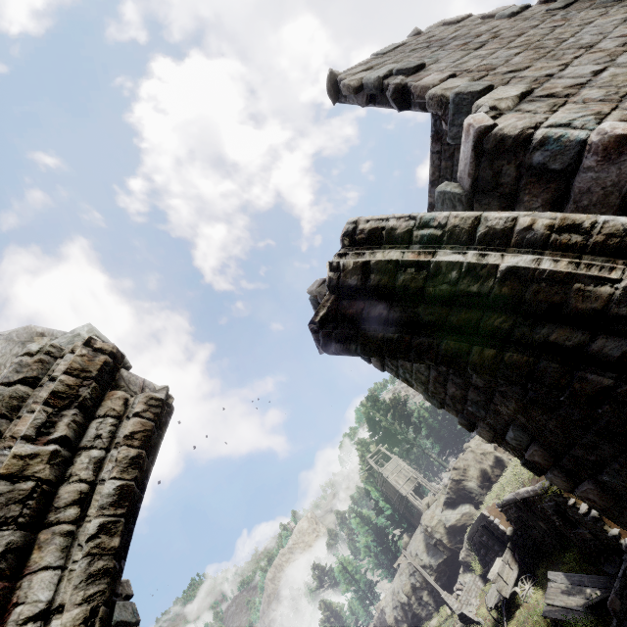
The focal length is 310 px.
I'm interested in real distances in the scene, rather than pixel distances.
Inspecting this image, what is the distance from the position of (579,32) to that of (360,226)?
5352mm

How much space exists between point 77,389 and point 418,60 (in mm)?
6889

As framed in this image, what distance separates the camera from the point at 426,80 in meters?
4.37

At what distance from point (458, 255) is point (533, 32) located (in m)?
5.83

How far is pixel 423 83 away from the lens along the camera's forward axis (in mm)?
4297

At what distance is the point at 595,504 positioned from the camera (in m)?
5.27

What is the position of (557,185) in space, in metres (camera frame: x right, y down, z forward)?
(2.23, -1.17, 2.86)

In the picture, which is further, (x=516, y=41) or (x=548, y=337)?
(x=516, y=41)

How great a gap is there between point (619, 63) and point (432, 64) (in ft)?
8.51

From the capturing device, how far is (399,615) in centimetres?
3556

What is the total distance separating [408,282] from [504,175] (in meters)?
2.21

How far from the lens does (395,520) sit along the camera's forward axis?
149ft

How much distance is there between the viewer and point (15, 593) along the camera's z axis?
52.6 inches

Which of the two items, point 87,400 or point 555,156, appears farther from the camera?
point 555,156

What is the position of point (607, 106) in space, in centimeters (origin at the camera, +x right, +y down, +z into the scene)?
(260, -183, 277)

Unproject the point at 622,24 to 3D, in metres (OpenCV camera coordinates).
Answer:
(4.13, -3.86, 4.19)

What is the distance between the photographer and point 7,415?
1.70 m

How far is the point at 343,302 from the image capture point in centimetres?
207

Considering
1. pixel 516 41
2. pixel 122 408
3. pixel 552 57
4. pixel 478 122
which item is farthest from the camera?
pixel 516 41

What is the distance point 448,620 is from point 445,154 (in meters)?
30.7

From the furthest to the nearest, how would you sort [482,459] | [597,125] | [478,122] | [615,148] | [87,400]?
[482,459]
[478,122]
[597,125]
[615,148]
[87,400]

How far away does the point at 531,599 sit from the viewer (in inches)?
553

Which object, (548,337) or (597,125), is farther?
(597,125)
